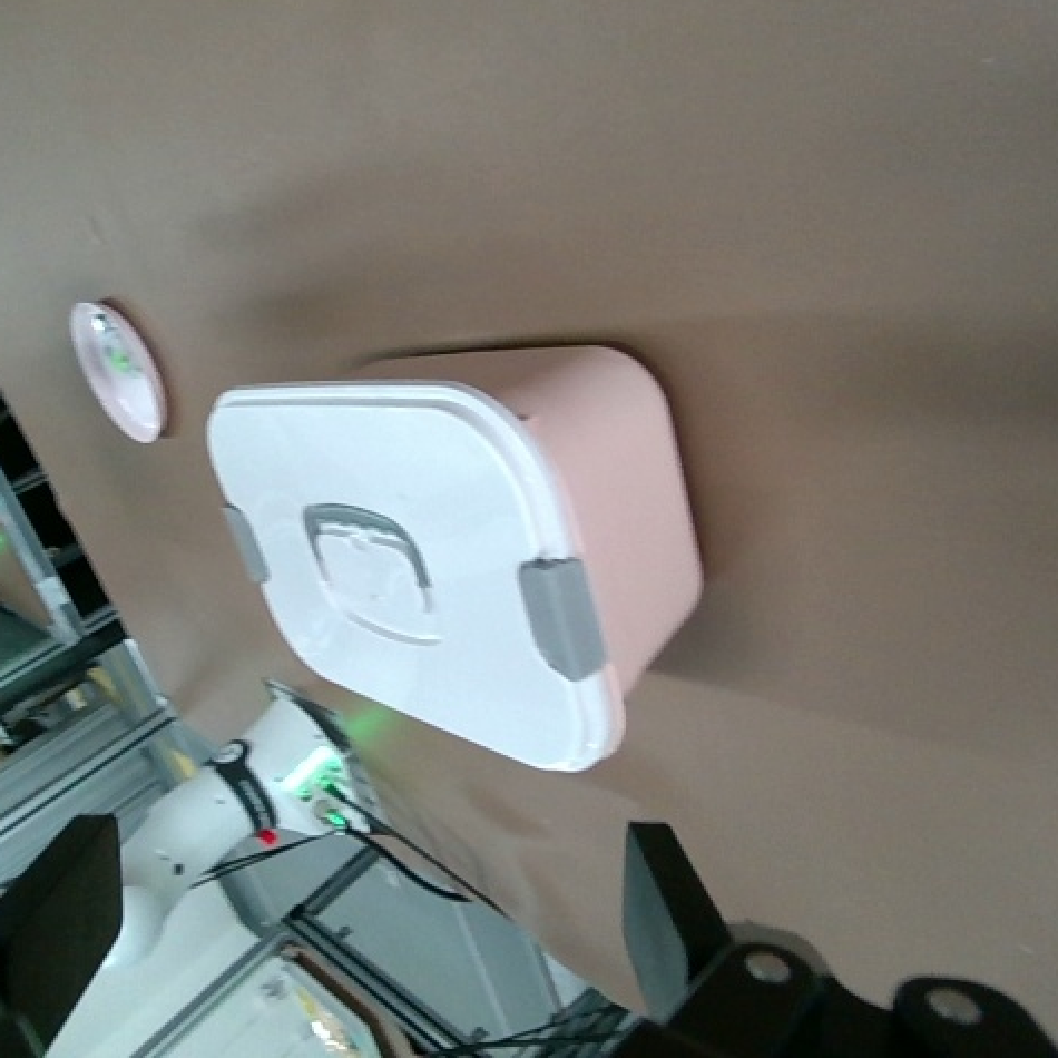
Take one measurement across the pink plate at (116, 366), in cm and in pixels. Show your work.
True span ≈ 17.9 cm
Edges: (87, 303), (155, 439)
Span in pixels = √((155 - 87)² + (439 - 303)²) = 152 px
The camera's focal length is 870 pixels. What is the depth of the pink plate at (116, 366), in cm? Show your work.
Distance from the camera = focal length × true span / span in pixels = 870 × 17.9 / 152 = 102.5 cm
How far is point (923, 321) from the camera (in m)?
0.390
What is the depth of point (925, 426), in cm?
41.2
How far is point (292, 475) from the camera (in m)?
0.560
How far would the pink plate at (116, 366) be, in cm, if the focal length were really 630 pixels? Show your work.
Distance from the camera = focal length × true span / span in pixels = 630 × 17.9 / 152 = 74.2 cm
